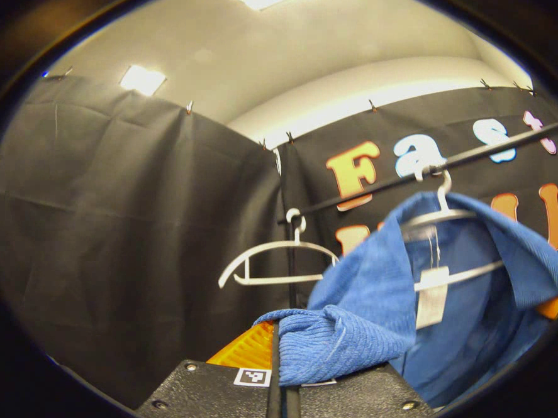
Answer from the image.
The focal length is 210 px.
how much behind the spot at [146, 112] is the spot at [238, 95]
No need to be exact.
Roughly 145 cm farther from the camera.
Find which of the spot at [338, 244] and the spot at [255, 158] lies farther from the camera.
The spot at [255, 158] lies farther out.
How much more distant from the viewpoint is the spot at [267, 165] than the spot at [199, 251]? No need to be exact.
Roughly 52 cm.
